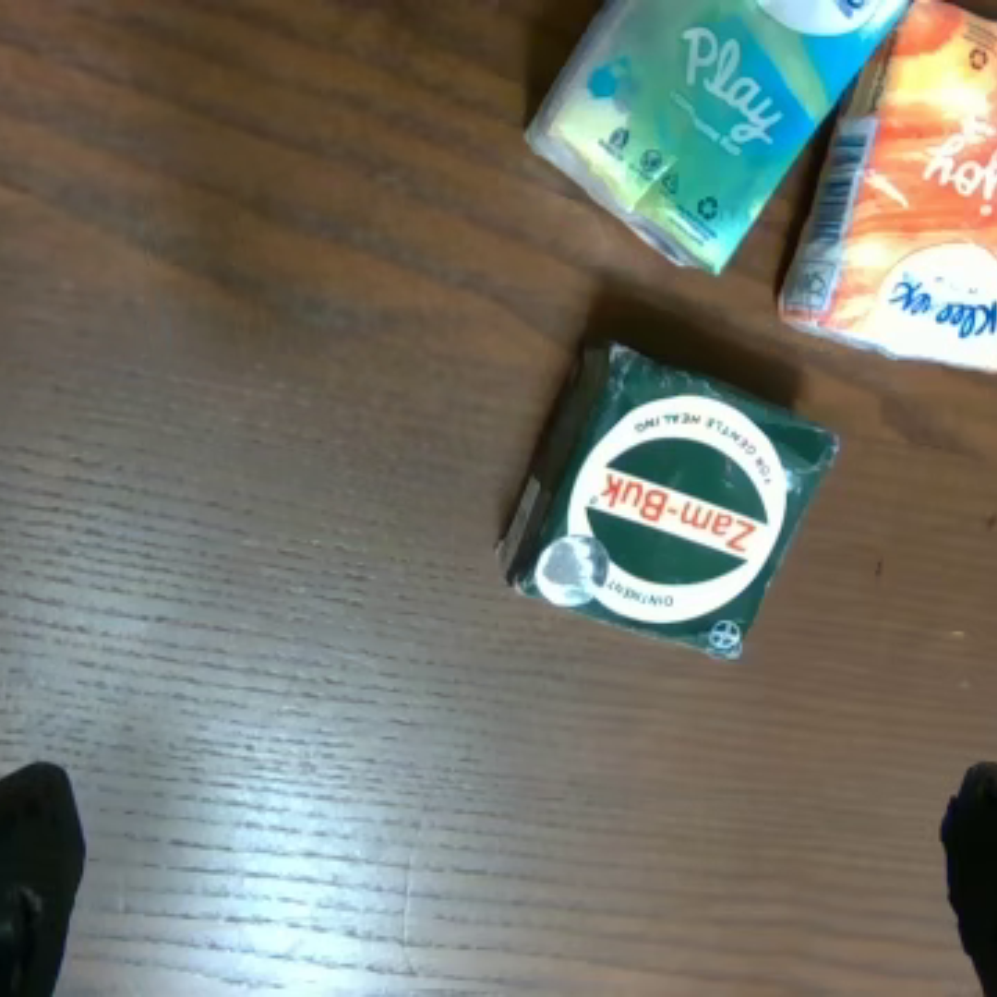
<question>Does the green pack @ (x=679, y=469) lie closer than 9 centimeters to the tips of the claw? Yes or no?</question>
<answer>No.</answer>
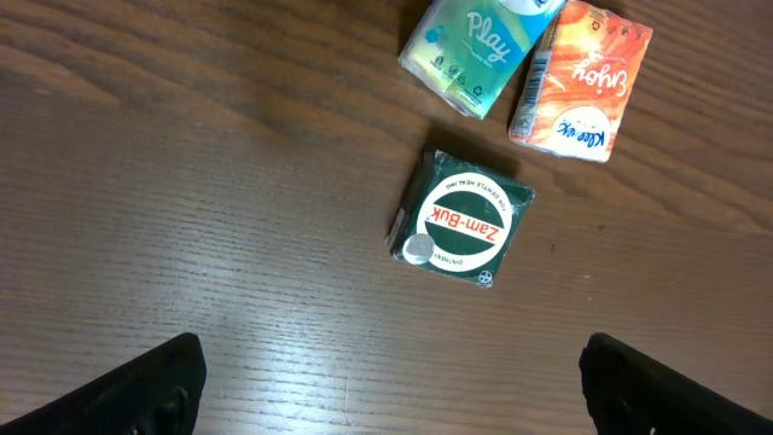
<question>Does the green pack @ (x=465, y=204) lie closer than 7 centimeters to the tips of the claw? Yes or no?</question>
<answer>No.</answer>
